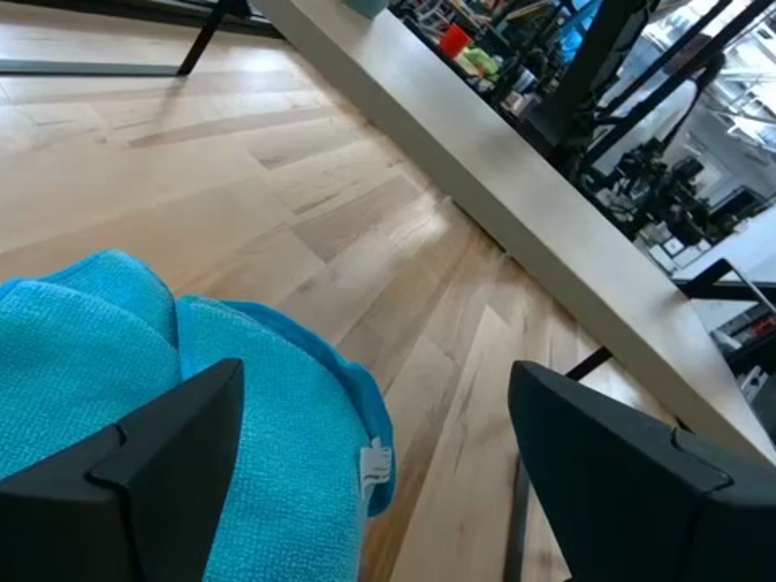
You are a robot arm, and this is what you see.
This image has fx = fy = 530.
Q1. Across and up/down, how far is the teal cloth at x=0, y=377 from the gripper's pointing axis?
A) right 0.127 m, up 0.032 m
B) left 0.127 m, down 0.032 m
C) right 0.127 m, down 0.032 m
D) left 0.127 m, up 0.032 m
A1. B)

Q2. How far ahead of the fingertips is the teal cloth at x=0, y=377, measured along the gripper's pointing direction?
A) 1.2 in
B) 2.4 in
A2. B)

